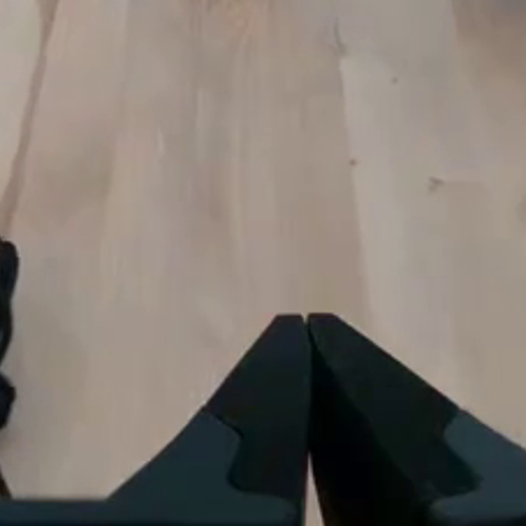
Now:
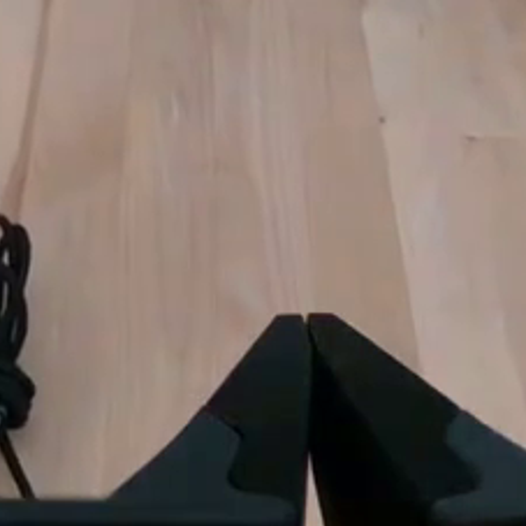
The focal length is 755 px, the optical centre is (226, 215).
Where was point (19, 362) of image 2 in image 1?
[2, 368]
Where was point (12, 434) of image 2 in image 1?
out of view
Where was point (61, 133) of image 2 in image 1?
[52, 160]
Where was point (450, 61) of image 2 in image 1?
[420, 109]
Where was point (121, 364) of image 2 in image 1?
[98, 377]
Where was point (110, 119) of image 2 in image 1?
[98, 149]
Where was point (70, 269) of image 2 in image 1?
[54, 287]
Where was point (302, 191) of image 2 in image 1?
[275, 223]
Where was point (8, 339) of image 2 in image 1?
out of view
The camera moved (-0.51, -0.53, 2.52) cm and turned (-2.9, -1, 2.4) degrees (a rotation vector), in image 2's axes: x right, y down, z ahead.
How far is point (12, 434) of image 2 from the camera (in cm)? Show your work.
Same point in image 1: out of view, so can't triangulate
Depth ≈ 30.0 cm
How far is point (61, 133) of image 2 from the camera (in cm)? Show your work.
Same point in image 1: (52, 160)
Lens distortion: small
With the camera's turn undone = (52, 160) rotated by (2.9, 1, -2.4) degrees = (62, 129)
Parallax in y = 129 - 133 = -4 px, too small to triangulate
Depth ≈ 38.0 cm
